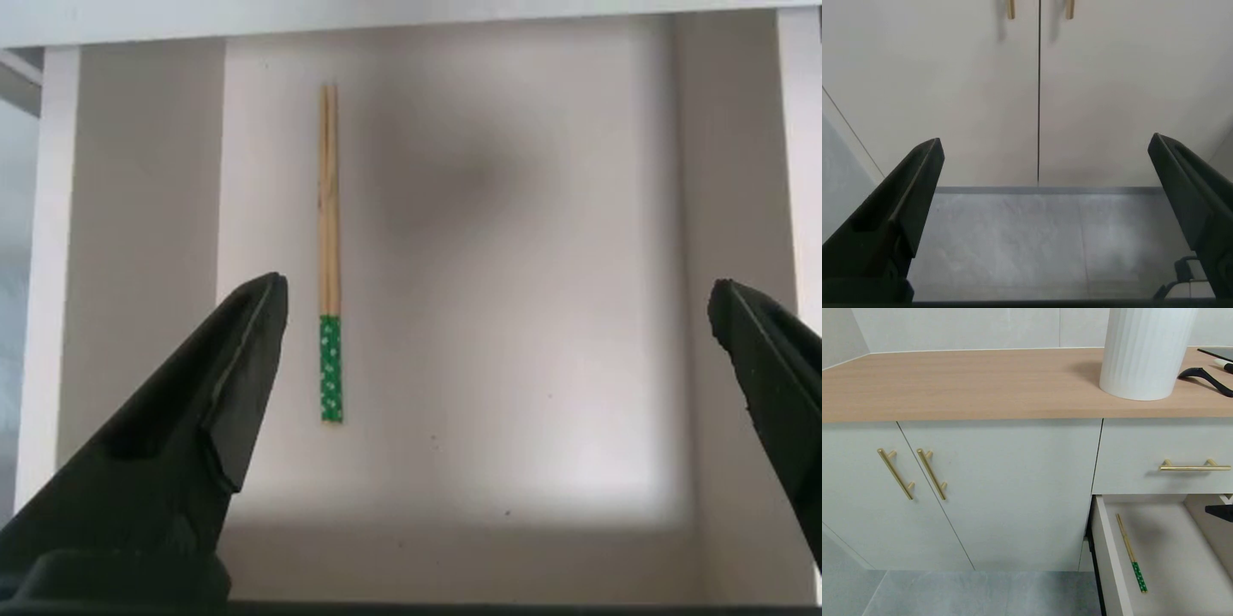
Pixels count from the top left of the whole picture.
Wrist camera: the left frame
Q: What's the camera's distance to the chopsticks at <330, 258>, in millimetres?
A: About 417 millimetres.
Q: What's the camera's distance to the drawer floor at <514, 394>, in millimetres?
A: About 384 millimetres.
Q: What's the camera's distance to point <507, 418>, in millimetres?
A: About 382 millimetres.
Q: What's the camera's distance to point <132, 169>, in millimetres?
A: About 321 millimetres.
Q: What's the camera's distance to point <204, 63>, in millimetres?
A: About 389 millimetres.
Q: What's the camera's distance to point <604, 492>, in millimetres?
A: About 359 millimetres.
